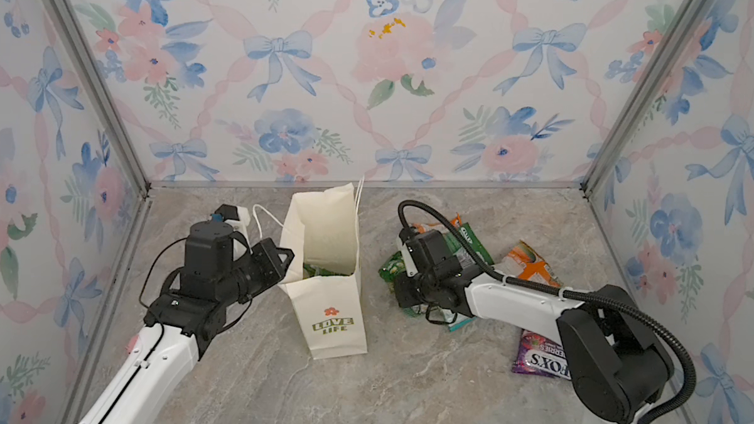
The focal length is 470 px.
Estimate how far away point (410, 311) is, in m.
0.94
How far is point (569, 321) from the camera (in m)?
0.52
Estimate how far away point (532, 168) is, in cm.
123.6
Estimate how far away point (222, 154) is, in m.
1.20
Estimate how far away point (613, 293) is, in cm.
53.7
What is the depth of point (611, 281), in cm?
104.9
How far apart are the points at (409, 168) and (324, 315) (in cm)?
57.1
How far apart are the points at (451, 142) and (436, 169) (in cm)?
9.8
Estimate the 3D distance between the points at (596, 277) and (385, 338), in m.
0.51
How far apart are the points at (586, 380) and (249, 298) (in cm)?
44.6
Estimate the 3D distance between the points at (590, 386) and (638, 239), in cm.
71.6
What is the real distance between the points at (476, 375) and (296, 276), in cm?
41.4
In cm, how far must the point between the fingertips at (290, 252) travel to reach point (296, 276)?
4.4
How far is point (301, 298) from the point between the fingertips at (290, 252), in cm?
9.5
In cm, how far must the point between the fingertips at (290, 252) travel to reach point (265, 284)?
10.3
